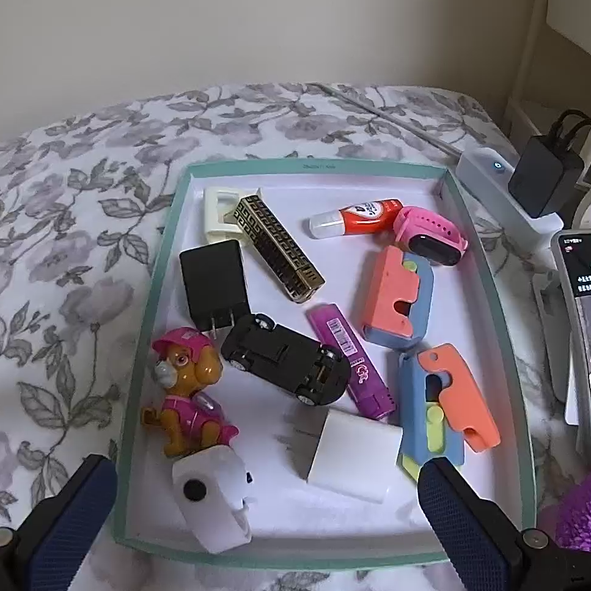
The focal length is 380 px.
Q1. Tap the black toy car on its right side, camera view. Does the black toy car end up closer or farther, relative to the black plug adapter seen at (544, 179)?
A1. farther

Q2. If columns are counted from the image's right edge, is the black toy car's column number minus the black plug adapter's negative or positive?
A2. positive

